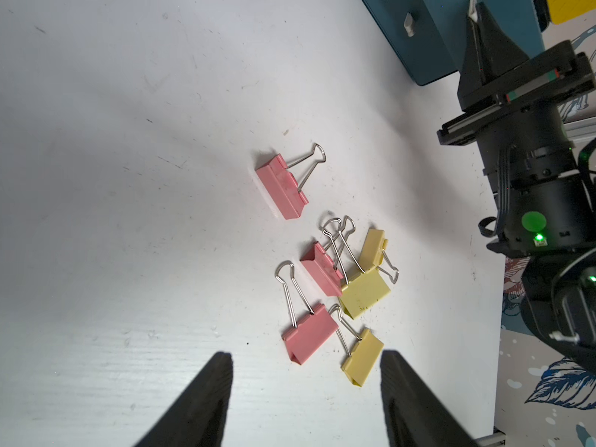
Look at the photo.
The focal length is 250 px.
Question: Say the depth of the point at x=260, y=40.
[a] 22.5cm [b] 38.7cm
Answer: a

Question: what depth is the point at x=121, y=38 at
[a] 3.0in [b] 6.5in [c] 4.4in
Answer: b

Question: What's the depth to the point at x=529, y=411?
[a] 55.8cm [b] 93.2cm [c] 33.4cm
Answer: a

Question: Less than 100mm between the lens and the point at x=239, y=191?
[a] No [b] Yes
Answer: a

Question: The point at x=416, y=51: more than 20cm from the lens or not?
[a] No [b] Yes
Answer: b

